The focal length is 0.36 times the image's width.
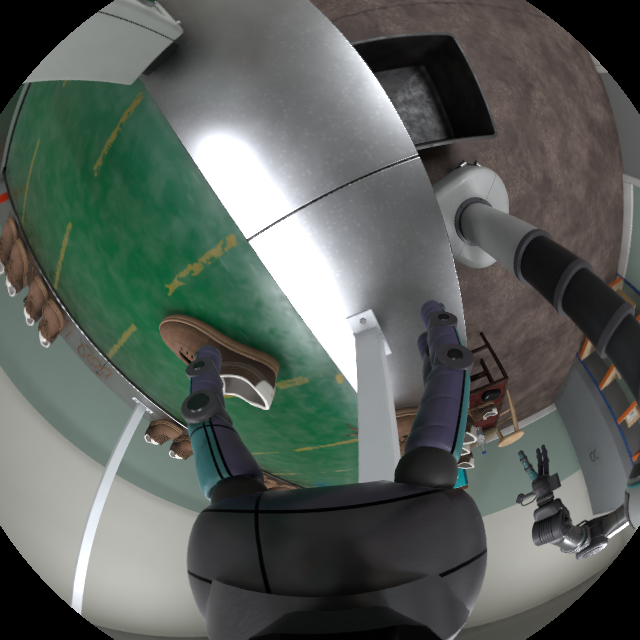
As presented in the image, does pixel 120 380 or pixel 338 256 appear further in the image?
pixel 120 380

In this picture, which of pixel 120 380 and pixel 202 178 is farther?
pixel 120 380

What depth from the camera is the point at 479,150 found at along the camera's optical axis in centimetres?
64.9

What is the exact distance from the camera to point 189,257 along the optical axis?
0.975 feet

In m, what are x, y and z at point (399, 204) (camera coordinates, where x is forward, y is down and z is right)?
(0.230, -0.133, 0.091)

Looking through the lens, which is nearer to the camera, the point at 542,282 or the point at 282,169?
the point at 282,169

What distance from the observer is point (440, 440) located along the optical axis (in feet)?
0.112

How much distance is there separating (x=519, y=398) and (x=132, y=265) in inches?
120.08

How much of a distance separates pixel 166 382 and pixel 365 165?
0.664 m

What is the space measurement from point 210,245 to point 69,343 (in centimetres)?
87.5

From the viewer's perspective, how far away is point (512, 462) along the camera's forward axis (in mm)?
1778

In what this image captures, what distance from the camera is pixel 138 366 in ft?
1.635

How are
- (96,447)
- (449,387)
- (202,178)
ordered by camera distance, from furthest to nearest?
(96,447), (202,178), (449,387)

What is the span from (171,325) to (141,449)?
192.5cm

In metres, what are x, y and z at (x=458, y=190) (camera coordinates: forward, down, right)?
(0.591, -0.439, 0.469)

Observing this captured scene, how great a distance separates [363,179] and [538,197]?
1.308m

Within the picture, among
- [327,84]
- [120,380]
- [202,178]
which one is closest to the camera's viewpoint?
[327,84]

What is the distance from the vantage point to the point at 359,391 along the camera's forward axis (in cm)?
25.7

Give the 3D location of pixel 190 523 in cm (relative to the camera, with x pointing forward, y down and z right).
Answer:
(128.5, 190.0, -120.9)

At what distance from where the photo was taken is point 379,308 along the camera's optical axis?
31.8 cm

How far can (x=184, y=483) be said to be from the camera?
149.7cm

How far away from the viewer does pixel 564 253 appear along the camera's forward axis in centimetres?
25.9

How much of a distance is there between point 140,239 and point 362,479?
0.446 meters
